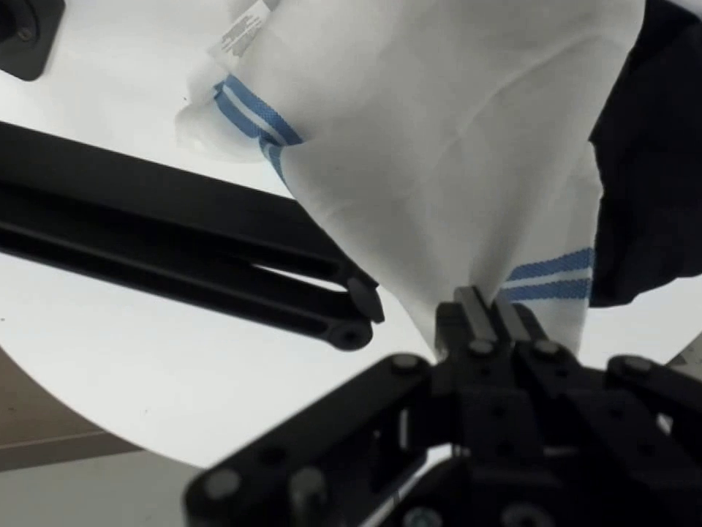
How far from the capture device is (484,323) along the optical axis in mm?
144

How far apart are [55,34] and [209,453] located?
57.6cm

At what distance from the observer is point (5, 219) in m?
0.228

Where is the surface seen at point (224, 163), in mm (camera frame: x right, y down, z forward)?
(-113, -90, 491)

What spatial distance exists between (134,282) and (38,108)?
297mm

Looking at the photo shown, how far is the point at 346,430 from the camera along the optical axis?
9.9cm

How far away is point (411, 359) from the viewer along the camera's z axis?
12.1cm

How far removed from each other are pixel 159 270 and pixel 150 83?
0.265 meters

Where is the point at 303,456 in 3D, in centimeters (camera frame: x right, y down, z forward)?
(-0.8, 3.3, 9.4)

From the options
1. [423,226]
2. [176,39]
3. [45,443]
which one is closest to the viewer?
[423,226]

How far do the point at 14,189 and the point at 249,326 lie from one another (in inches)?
16.10

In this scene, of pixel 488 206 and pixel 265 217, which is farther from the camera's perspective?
pixel 265 217

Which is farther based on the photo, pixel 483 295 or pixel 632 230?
pixel 632 230

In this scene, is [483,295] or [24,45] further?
[24,45]

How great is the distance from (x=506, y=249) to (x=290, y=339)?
51.0 centimetres

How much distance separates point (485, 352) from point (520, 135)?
0.261 feet

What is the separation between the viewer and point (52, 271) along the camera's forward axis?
1.854 feet

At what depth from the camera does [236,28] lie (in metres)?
0.403

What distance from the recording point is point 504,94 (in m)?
0.172

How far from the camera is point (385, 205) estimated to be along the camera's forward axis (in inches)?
7.48

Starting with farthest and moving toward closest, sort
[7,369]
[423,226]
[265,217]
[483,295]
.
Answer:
[7,369] > [265,217] > [423,226] > [483,295]

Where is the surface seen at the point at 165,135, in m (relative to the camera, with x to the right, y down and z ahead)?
(-0.162, -0.112, 0.482)

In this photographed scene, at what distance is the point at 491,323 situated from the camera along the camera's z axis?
0.145 meters
